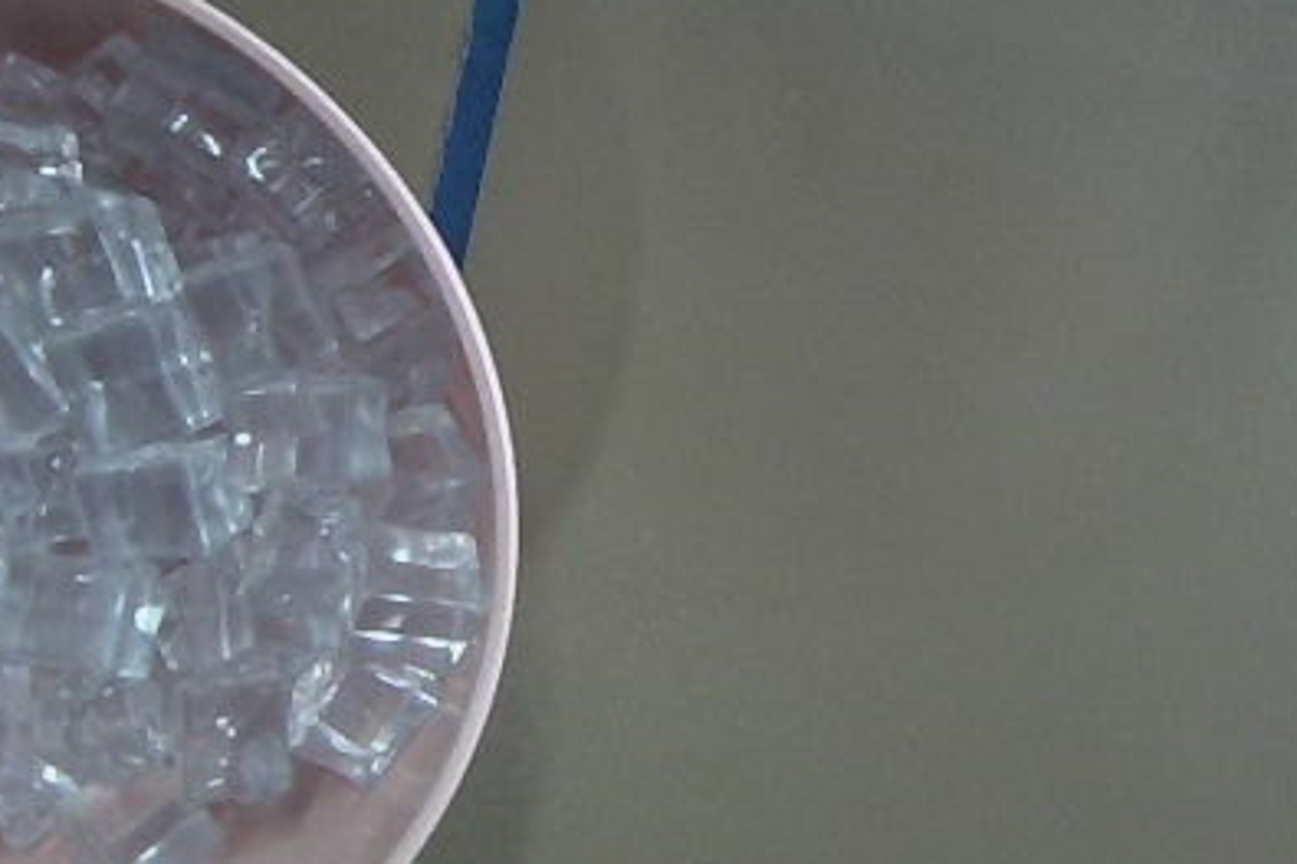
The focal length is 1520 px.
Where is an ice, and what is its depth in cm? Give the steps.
Location: (300, 425)
Edges: (231, 433), (385, 427)
Span in pixels = √((385 − 231)² + (433 − 427)²) = 154 px
Physical span ≈ 3.1 cm
Depth = focal length × physical span ÷ span in pixels = 1520 × 3.1 ÷ 154 = 30.6 cm
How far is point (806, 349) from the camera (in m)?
0.35
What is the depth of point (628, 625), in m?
0.36
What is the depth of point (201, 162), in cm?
27.8
